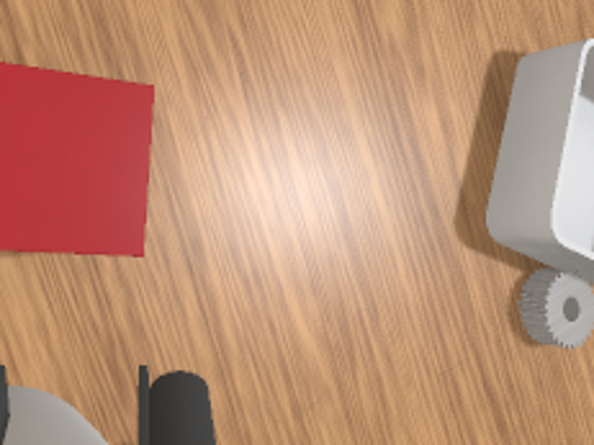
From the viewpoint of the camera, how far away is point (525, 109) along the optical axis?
34.2 cm

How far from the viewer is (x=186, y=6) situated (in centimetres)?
24.7

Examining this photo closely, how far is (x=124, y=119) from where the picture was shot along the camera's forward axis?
0.593 feet

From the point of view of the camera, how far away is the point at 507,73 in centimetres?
35.1

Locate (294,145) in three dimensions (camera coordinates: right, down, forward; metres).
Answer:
(-0.002, -0.033, 0.277)

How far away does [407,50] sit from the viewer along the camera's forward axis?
31.3 centimetres

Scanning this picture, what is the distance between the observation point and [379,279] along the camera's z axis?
30.3 centimetres

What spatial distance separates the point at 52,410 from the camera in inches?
7.65

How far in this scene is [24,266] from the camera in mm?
213
